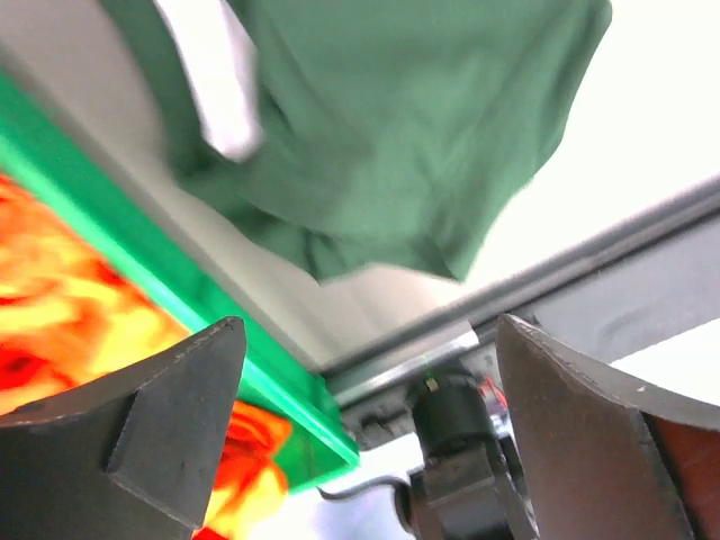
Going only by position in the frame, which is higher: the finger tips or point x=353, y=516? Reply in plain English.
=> In the frame, the finger tips appear higher than point x=353, y=516.
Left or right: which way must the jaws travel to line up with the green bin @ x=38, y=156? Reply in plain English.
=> With respect to the fingers, the green bin @ x=38, y=156 is located on the left.
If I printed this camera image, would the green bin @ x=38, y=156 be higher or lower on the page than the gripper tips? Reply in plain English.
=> In the camera image, the green bin @ x=38, y=156 appears higher than the gripper tips.
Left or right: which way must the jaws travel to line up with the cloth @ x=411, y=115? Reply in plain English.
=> With respect to the fingers, the cloth @ x=411, y=115 is located on the right.
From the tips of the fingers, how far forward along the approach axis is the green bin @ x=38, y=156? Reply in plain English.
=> The along-axis distance from the fingertips to the green bin @ x=38, y=156 works out to 7.5 centimeters.
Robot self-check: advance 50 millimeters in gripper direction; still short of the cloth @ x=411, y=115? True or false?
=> true
